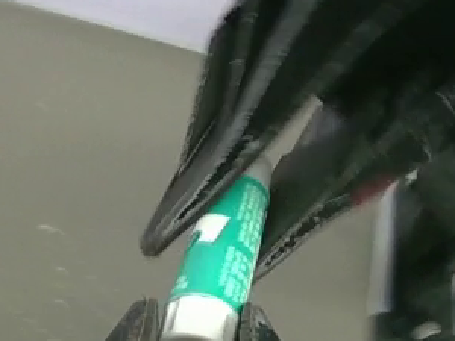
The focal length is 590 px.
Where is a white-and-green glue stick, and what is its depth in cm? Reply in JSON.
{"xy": [197, 340], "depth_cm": 13.0}
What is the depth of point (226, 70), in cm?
17.9
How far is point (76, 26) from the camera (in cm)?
74.5
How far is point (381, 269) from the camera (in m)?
0.58
